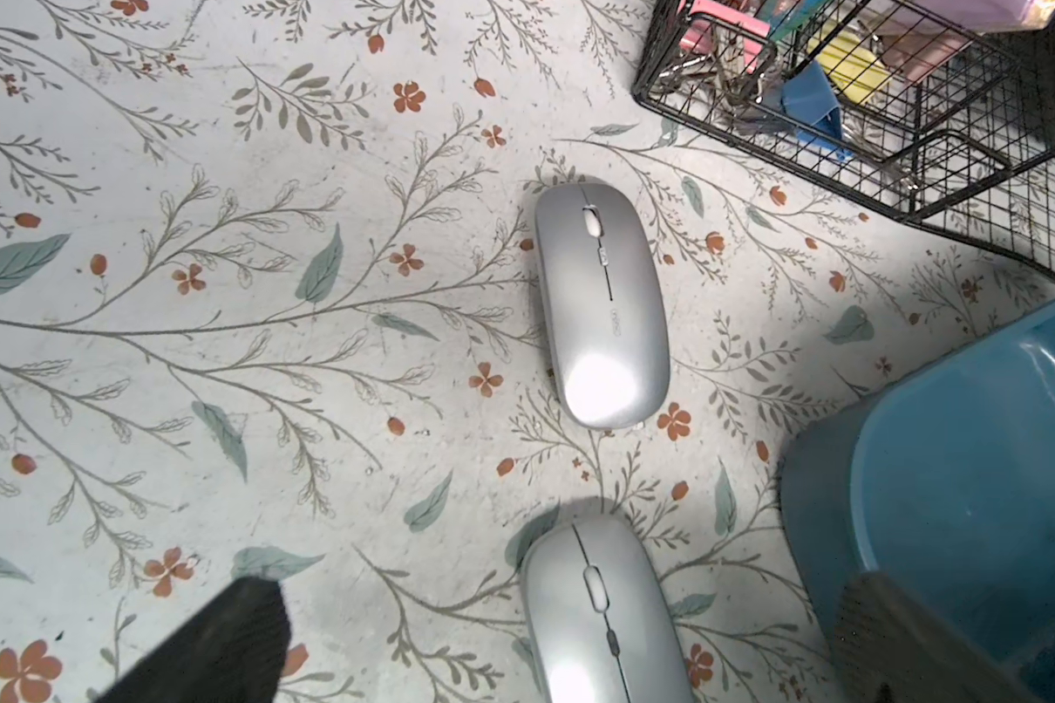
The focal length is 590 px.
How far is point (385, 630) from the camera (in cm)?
22.6
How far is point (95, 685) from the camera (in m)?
0.199
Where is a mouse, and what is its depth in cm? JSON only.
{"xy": [602, 632], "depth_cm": 22.4}
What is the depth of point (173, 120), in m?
0.257
